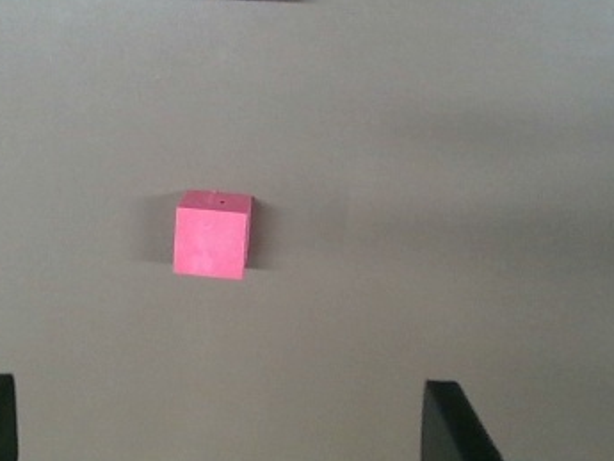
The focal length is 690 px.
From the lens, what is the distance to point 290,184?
62.9 centimetres

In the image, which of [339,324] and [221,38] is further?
[339,324]

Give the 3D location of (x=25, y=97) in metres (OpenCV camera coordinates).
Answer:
(-0.255, -0.120, 0.600)

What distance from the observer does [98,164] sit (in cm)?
62.0

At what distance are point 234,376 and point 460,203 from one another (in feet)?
0.89

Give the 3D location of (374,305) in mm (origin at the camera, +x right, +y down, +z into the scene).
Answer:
(62, 69, 664)

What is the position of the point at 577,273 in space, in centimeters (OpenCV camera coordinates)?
(24.8, 3.8, 65.8)

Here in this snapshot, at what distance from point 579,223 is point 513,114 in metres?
0.12

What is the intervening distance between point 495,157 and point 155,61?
0.32 metres

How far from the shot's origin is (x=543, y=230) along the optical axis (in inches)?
25.43

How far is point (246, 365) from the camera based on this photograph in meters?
0.68

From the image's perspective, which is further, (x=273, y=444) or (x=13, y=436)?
(x=273, y=444)

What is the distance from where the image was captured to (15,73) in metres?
0.59

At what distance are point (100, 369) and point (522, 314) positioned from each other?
0.41 meters

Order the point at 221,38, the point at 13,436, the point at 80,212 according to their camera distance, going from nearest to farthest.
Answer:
1. the point at 13,436
2. the point at 221,38
3. the point at 80,212

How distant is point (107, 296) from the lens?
65.7 centimetres

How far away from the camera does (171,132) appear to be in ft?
2.01

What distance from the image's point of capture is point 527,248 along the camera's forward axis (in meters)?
0.65

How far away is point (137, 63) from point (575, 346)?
1.589 ft

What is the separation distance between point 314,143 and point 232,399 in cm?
26.5

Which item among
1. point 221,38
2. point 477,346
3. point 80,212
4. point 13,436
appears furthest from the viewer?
point 477,346

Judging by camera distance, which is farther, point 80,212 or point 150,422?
point 150,422

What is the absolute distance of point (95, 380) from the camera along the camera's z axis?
2.238 ft
